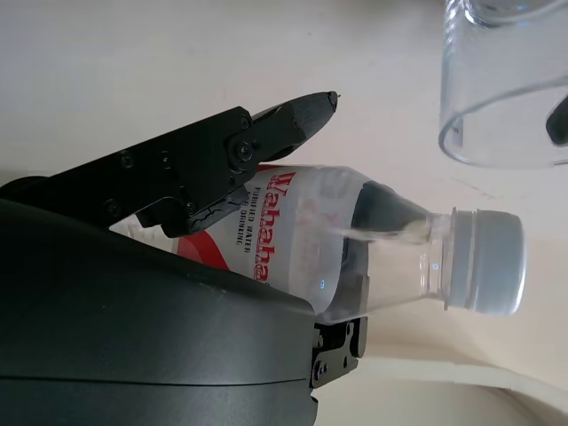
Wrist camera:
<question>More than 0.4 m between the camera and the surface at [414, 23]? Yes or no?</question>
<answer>no</answer>
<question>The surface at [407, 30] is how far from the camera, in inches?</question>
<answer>about 8.0 in</answer>
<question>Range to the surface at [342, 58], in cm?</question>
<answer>about 22.4 cm</answer>
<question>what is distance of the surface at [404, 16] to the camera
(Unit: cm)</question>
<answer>about 19.6 cm</answer>
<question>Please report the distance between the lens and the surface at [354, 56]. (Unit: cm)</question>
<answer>about 22.3 cm</answer>
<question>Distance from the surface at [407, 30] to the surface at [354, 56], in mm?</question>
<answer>about 35 mm</answer>
